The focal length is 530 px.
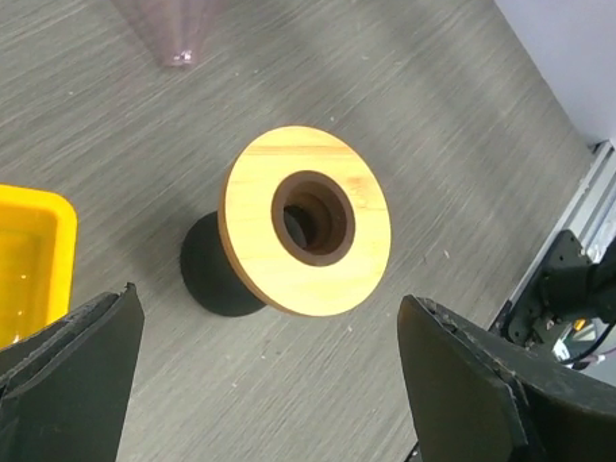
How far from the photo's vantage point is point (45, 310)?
315 mm

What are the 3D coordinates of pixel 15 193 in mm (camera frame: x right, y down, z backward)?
(-179, -23, -314)

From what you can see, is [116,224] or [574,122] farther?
[574,122]

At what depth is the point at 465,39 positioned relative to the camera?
27.46 inches

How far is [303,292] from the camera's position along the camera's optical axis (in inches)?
12.28

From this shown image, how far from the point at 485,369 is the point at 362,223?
0.257 metres

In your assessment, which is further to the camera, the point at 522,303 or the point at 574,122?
the point at 574,122

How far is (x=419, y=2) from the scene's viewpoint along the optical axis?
665mm

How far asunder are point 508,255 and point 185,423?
43.2 cm

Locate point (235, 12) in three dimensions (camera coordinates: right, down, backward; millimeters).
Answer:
(-70, -210, -511)

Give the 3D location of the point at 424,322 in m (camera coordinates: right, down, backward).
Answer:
(0.027, 0.021, -0.125)

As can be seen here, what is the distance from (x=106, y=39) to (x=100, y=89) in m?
0.046

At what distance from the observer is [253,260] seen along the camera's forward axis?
0.300m

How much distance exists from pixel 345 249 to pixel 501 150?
430mm

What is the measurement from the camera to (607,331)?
65.6cm

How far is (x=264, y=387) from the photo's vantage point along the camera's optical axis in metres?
0.440

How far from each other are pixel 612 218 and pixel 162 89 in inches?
26.09

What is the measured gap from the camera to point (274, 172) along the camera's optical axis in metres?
0.320

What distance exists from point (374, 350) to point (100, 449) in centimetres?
41.7

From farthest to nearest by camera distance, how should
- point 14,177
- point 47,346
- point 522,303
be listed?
point 522,303
point 14,177
point 47,346

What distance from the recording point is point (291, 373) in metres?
0.456

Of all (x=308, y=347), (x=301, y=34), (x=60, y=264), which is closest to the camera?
(x=60, y=264)
